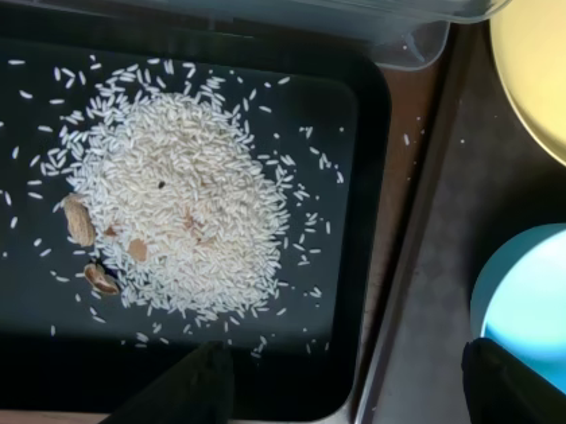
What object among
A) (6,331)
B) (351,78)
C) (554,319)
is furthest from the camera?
(6,331)

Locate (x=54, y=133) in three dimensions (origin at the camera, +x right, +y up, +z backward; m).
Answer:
(-0.117, 0.041, -0.243)

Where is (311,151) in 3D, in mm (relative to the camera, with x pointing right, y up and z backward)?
(16, 33, -238)

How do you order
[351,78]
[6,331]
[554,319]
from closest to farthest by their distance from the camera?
[351,78], [554,319], [6,331]

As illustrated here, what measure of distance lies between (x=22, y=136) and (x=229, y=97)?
0.108m

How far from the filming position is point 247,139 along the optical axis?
0.238m

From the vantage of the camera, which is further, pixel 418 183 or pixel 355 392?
pixel 355 392

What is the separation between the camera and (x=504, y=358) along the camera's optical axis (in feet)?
0.247

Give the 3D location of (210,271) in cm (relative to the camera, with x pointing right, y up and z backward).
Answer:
(-3.9, -3.3, -25.3)

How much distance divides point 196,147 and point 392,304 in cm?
14.1

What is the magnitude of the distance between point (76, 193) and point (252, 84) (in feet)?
0.362

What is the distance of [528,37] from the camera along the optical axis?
0.707ft

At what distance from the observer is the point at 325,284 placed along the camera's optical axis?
0.829 feet

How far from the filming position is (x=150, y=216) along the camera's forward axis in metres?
0.247

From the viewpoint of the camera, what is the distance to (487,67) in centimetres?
22.4

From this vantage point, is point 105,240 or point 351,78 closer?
point 351,78

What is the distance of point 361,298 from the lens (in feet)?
0.753

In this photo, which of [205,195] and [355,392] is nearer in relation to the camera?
[205,195]

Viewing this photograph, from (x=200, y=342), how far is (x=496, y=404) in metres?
0.217

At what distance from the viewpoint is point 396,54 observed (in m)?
0.219

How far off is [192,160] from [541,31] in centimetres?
19.8

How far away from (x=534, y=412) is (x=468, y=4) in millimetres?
118

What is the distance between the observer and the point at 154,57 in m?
0.234
